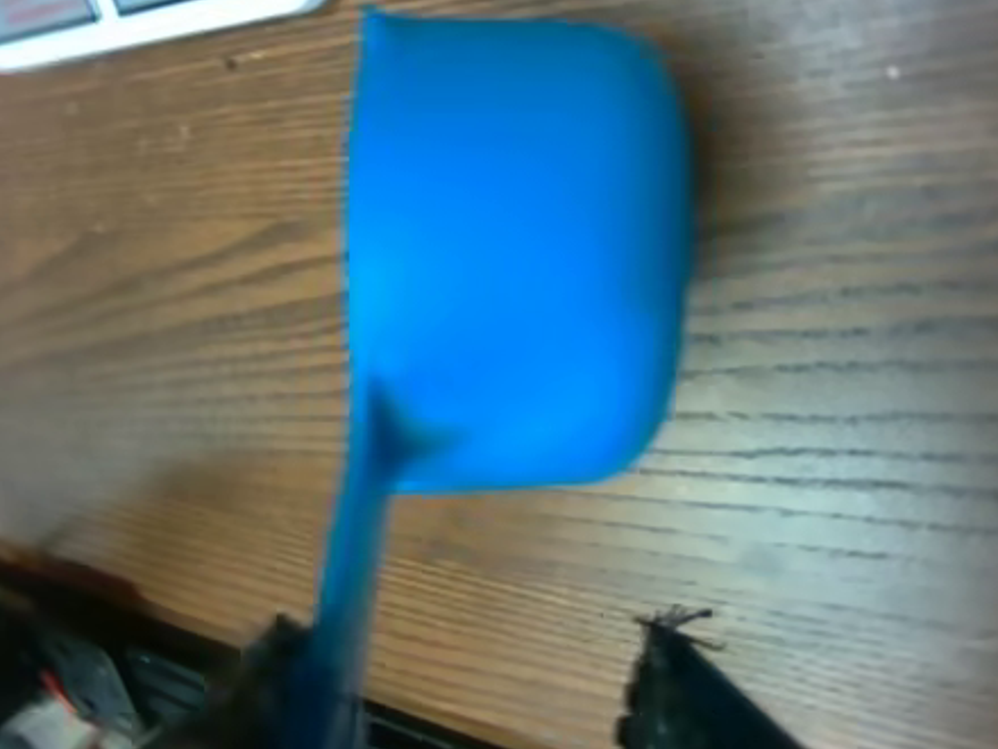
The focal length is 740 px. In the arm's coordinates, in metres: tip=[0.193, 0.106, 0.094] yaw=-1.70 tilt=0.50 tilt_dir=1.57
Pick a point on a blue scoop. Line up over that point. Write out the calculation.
Blue scoop: at (522, 223)
Where the gripper would land: (700, 352)
Error right in the picture ≈ -0.011 m
Error up in the picture ≈ 0.049 m
Picture right, in the arm's axes = (cos(yaw), sin(yaw)) = (cos(-1.70), sin(-1.70)) = (-0.129, -0.992)
Picture up, in the arm's axes = (-sin(yaw), cos(yaw)) = (0.992, -0.129)
Move = error right × picture right + error up × picture up = -0.011 × (-0.129, -0.992) + 0.049 × (0.992, -0.129) = (0.050, 0.005) m
New position = tip + move = (0.193, 0.106) + (0.050, 0.005) = (0.243, 0.111) m
Distance to move = √(0.050² + 0.005²) = 0.050 m
Already lined up (within 0.02 m)? 0.050 ≥ 0.02, so no
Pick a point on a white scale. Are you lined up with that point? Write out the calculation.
White scale: at (28, 28)
Where the gripper would land: (700, 352)
Error right in the picture ≈ -0.213 m
Error up in the picture ≈ 0.068 m
Picture right, in the arm's axes = (cos(yaw), sin(yaw)) = (cos(-1.70), sin(-1.70)) = (-0.129, -0.992)
Picture up, in the arm's axes = (-sin(yaw), cos(yaw)) = (0.992, -0.129)
Move = error right × picture right + error up × picture up = -0.213 × (-0.129, -0.992) + 0.068 × (0.992, -0.129) = (0.095, 0.203) m
New position = tip + move = (0.193, 0.106) + (0.095, 0.203) = (0.288, 0.309) m
Distance to move = √(0.095² + 0.203²) = 0.224 m
Lined up (within 0.02 m)? 0.224 ≥ 0.02, so no
